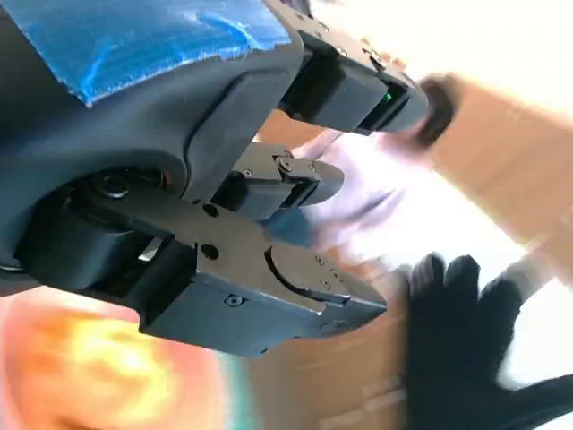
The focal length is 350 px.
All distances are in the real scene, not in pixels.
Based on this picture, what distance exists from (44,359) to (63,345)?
1.4cm

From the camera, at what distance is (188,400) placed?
1.067 ft

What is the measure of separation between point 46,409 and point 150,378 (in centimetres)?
6.6

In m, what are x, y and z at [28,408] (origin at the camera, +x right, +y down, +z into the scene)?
(-0.171, 0.128, 0.232)

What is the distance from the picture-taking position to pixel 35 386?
0.777ft

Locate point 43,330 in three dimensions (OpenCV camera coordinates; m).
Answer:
(-0.182, 0.085, 0.262)

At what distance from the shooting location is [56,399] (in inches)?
9.19

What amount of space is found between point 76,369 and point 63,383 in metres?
0.013

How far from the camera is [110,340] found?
0.816ft

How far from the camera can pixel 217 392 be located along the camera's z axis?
1.084 feet

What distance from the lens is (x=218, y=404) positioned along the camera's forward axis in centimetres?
32.4

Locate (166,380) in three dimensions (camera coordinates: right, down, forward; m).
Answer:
(-0.094, 0.128, 0.274)

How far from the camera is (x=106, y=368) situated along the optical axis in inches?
9.35

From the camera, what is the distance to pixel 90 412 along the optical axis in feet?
0.762

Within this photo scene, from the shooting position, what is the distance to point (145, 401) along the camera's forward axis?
249mm

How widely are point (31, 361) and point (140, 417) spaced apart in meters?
0.085
